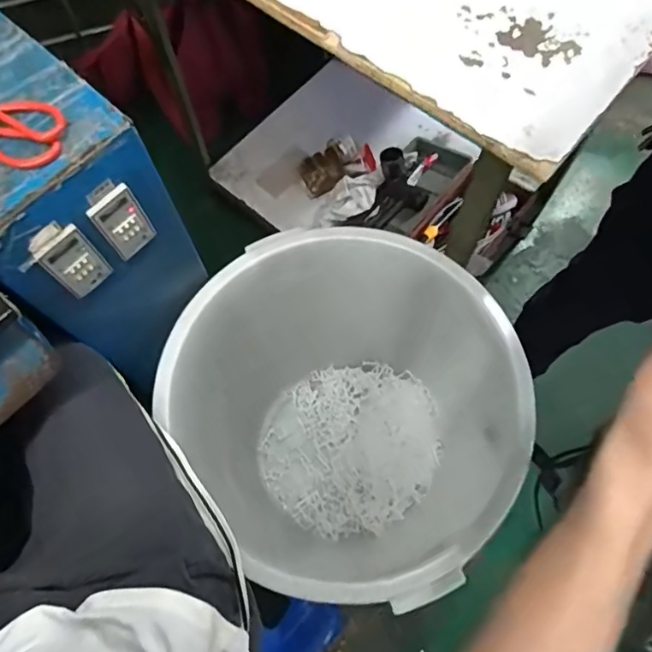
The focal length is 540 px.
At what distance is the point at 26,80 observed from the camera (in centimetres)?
52.5

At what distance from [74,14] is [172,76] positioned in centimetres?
47.7

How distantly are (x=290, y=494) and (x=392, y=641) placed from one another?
14.00 inches

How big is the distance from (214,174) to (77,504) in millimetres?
954

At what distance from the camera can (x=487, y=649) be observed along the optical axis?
0.32m

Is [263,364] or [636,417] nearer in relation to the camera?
[636,417]

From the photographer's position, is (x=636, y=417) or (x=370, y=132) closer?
(x=636, y=417)

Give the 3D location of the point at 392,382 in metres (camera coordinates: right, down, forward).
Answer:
(0.141, 0.119, 1.145)

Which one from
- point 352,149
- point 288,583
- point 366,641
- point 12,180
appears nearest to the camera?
point 12,180

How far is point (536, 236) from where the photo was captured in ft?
4.74

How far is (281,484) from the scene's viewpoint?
121.2cm

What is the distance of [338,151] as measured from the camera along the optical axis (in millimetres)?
1331

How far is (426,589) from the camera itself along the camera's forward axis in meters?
0.66

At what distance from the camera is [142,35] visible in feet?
4.76

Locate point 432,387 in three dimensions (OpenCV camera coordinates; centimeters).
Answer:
(21.3, 12.2, 107.7)

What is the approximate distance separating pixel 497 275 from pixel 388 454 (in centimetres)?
58.2

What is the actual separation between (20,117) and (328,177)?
34.71 inches

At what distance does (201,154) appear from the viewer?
1388 mm

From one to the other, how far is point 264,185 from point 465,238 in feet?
2.41

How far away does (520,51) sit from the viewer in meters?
0.58

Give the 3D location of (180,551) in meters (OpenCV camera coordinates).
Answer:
(-0.144, 0.223, 0.532)

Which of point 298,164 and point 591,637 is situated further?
point 298,164

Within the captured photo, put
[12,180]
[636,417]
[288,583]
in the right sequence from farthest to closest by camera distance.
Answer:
[288,583]
[12,180]
[636,417]
